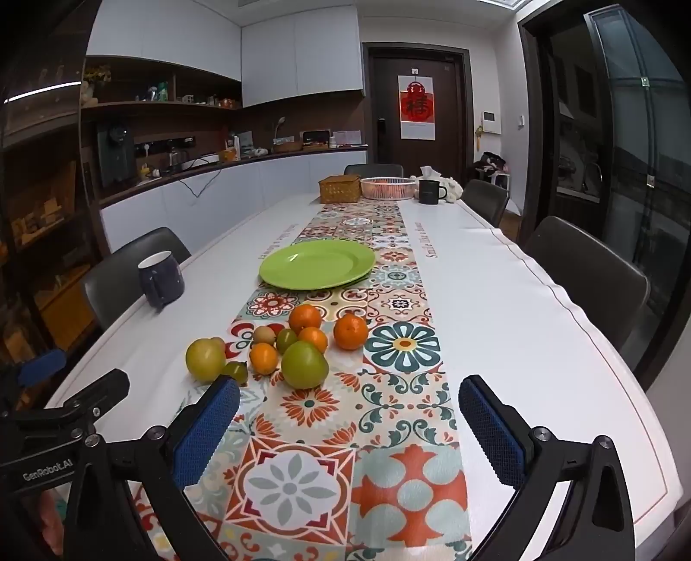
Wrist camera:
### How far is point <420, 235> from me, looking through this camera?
65.7 centimetres

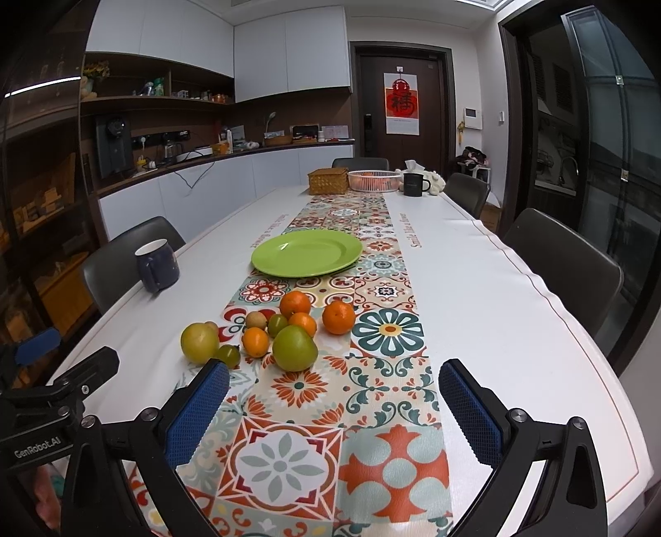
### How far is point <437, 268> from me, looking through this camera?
45.0 centimetres

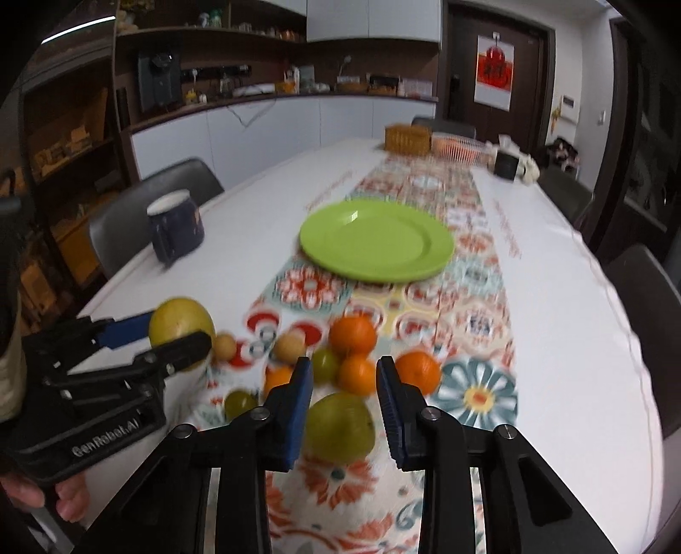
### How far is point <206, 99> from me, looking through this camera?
99.0 centimetres

